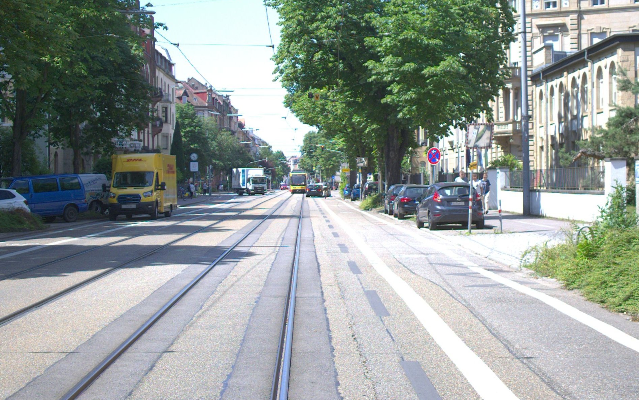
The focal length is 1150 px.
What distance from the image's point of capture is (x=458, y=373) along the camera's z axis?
9.02 m

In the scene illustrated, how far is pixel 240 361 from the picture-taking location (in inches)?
380

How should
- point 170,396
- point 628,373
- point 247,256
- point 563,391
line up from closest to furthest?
point 170,396 < point 563,391 < point 628,373 < point 247,256

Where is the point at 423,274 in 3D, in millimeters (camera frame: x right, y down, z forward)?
(1743, 1229, 19297)

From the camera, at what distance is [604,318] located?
13.0 metres

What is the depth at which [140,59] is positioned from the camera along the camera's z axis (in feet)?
193

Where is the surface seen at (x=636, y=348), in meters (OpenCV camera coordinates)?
(2.93, 1.37, 10.69)

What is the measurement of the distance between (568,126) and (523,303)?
178 feet

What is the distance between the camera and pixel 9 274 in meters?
18.8

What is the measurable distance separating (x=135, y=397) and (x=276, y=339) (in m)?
3.06

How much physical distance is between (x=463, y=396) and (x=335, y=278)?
959 cm

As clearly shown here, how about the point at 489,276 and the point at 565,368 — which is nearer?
the point at 565,368

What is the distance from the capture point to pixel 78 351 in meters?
10.2

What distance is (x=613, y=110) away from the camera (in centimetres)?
5702

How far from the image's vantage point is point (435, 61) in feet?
138

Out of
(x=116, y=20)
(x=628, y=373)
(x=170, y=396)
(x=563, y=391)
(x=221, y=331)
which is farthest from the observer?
(x=116, y=20)

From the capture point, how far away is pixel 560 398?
324 inches

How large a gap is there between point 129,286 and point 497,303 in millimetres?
5303

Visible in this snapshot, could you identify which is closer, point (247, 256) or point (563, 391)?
point (563, 391)

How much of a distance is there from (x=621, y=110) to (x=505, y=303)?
43.5 meters

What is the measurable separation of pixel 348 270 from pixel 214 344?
885 centimetres

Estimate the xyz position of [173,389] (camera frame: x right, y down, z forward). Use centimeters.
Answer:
(-106, 136, 834)
